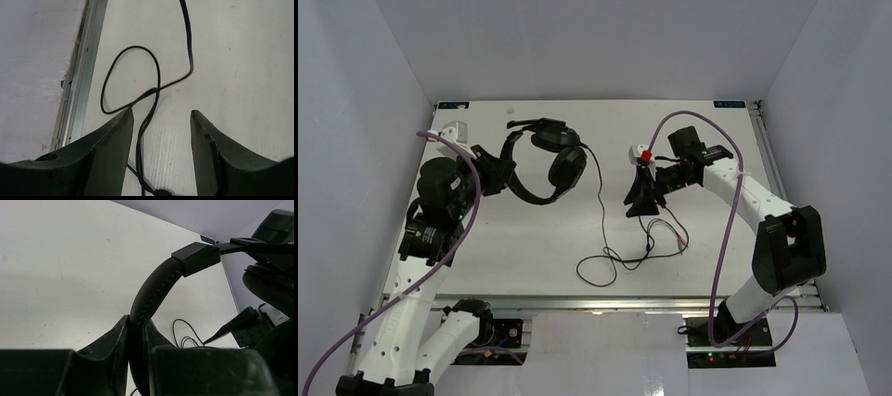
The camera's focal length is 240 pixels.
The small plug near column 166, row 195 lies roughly 17.4 centimetres from the fingertips.
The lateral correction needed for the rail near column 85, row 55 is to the left.
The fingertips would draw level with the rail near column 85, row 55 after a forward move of 19.8 centimetres.
